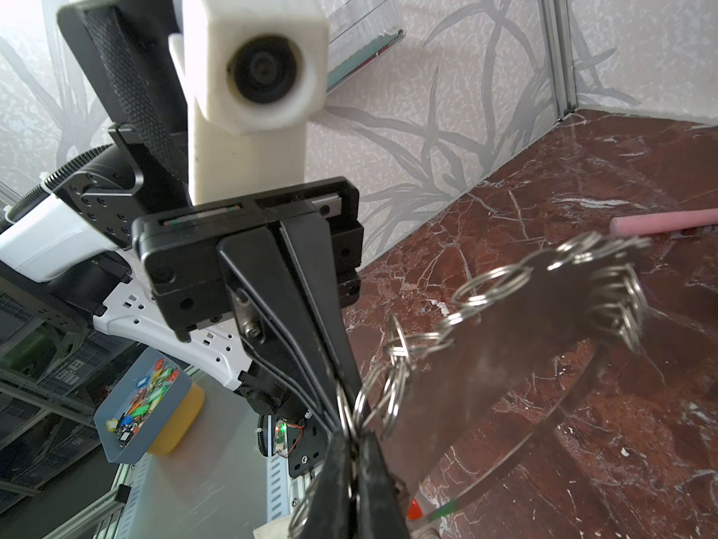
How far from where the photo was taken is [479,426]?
0.374 metres

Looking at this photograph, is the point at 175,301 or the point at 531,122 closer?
the point at 175,301

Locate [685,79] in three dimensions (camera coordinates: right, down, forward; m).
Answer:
(0.517, -0.283, 0.502)

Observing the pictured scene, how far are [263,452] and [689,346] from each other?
0.580 metres

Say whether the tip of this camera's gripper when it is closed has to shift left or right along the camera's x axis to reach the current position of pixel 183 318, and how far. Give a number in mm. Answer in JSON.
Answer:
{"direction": "left", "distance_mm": 76}

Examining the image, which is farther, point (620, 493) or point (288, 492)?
point (288, 492)

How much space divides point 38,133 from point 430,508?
81.0cm

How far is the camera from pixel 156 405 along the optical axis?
1.901 ft

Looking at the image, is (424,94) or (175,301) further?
(424,94)

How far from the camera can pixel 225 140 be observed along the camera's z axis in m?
0.111

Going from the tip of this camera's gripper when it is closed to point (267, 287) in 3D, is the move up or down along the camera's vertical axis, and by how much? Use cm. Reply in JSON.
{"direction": "up", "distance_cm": 4.5}

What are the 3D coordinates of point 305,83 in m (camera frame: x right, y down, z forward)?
(-0.016, -0.052, 0.091)

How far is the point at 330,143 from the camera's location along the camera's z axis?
640 mm

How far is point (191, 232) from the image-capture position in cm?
11.4

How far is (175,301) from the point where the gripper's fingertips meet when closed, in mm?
90

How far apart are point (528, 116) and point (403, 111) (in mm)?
309

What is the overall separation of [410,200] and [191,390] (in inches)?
25.62

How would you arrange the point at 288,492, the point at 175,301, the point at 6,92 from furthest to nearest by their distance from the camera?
1. the point at 6,92
2. the point at 288,492
3. the point at 175,301

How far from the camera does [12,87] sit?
472 millimetres

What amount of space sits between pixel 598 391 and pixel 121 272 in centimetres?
57.1

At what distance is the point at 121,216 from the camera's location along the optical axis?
20.8 cm

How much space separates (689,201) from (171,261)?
0.597m

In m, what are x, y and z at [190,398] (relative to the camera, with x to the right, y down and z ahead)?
(-0.371, 0.265, 0.651)

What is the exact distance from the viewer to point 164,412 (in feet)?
1.939

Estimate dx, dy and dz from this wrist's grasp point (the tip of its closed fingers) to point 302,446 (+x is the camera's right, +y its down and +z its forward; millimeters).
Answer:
(-86, 209, 379)

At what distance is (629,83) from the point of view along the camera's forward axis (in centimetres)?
57.8

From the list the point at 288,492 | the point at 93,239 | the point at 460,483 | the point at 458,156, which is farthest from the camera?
the point at 458,156
